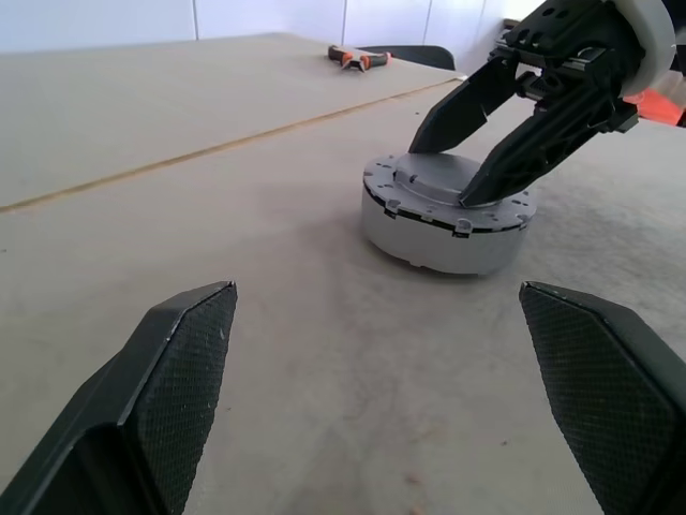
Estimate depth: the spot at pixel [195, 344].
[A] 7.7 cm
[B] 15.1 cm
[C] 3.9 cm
A
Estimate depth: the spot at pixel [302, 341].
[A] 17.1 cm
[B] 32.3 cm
A
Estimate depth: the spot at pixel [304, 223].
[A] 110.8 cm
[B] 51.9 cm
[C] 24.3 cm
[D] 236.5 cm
C
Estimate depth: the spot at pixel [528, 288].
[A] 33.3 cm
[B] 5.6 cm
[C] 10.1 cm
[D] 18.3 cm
C
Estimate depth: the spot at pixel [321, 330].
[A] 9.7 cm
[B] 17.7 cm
B
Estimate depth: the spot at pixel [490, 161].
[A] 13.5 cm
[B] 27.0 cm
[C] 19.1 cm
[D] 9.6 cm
C
